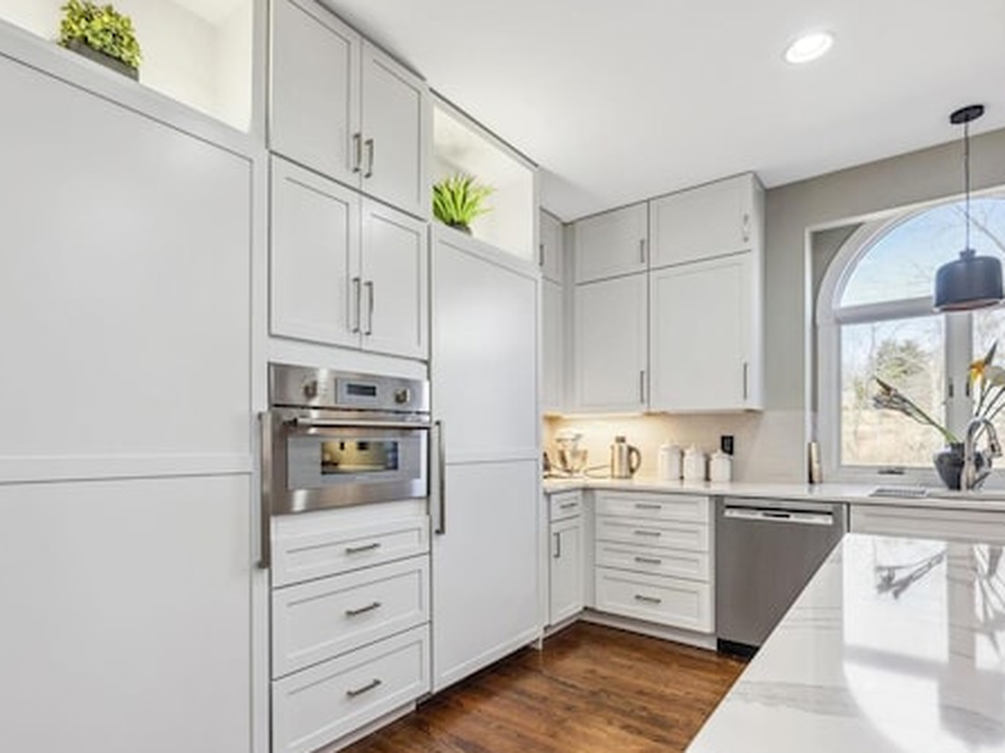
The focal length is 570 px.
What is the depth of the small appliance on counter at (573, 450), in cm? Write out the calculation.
Endpoints: (571, 430), (571, 476)
True size ≈ 31.3 cm
Size in the image = 476 - 430 = 46 px
Distance from the camera = focal length × true size / size in the image = 570 × 31.3 / 46 = 387.8 cm
